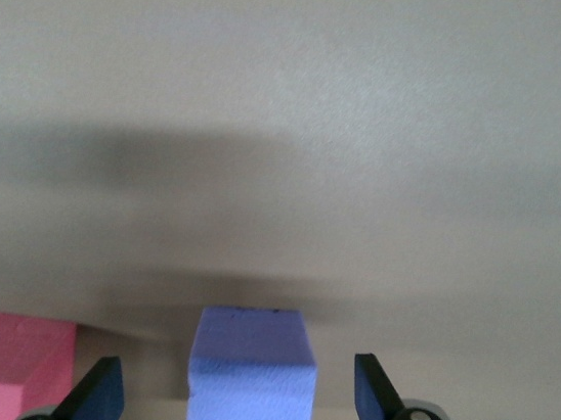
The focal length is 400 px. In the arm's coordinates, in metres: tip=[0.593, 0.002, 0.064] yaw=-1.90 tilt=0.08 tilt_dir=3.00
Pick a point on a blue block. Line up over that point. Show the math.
Blue block: at (253, 373)
Where the gripper would land: (244, 295)
Error right in the image ~ 0.006 m
Error up in the image ~ -0.011 m
Image right, in the arm's axes = (cos(yaw), sin(yaw)) = (cos(-1.90), sin(-1.90)) = (-0.323, -0.946)
Image up, in the arm's axes = (-sin(yaw), cos(yaw)) = (0.946, -0.323)
Move = error right * image right + error up * image up = 0.006 * (-0.323, -0.946) + (-0.011) * (0.946, -0.323) = (-0.012, -0.002) m
Target = tip + move = (0.593, 0.002) + (-0.012, -0.002) = (0.581, 0.000) m
Distance to move = sqrt((-0.012)**2 + (-0.002)**2) = 0.012 m
Lined up before the move (within 0.02 m)? 0.012 < 0.02, so yes
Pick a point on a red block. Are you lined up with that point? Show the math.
Red block: at (4, 365)
Where the gripper would land: (244, 295)
Error right in the image ~ -0.115 m
Error up in the image ~ -0.015 m
Image right, in the arm's axes = (cos(yaw), sin(yaw)) = (cos(-1.90), sin(-1.90)) = (-0.323, -0.946)
Image up, in the arm's axes = (-sin(yaw), cos(yaw)) = (0.946, -0.323)
Move = error right * image right + error up * image up = -0.115 * (-0.323, -0.946) + (-0.015) * (0.946, -0.323) = (0.023, 0.114) m
Target = tip + move = (0.593, 0.002) + (0.023, 0.114) = (0.616, 0.116) m
Distance to move = sqrt(0.023**2 + 0.114**2) = 0.116 m
Lined up (within 0.02 m)? 0.116 >= 0.02, so no
